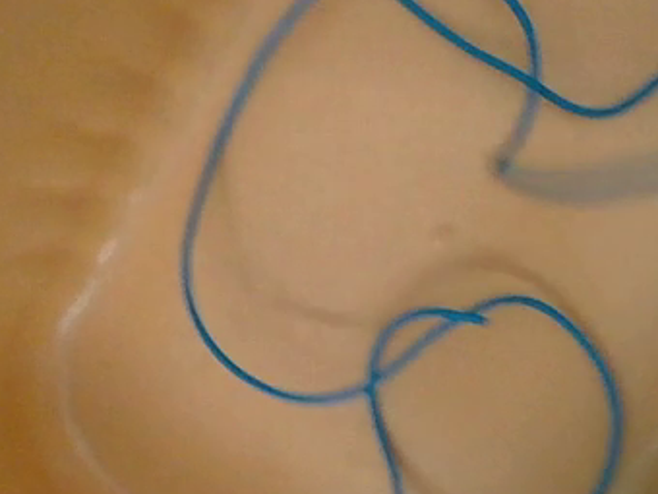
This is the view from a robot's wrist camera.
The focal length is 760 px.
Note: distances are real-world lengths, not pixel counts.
Q: What is the direct line distance between the spot at (355, 434) and the spot at (399, 308)?
A: approx 3.2 centimeters
Q: Where along the depth axis is the spot at (399, 308), counting from the camera?
A: 17.1 centimeters from the camera.
Q: How far does the camera sit from the spot at (51, 463)?
A: Around 19.0 centimeters.
Q: Give the 3D distance separating the spot at (608, 345) and the spot at (331, 103).
A: Best guess: 8.0 centimeters.
Q: how far the spot at (657, 361) from the spot at (302, 28)
A: Looks like 10.5 centimeters.
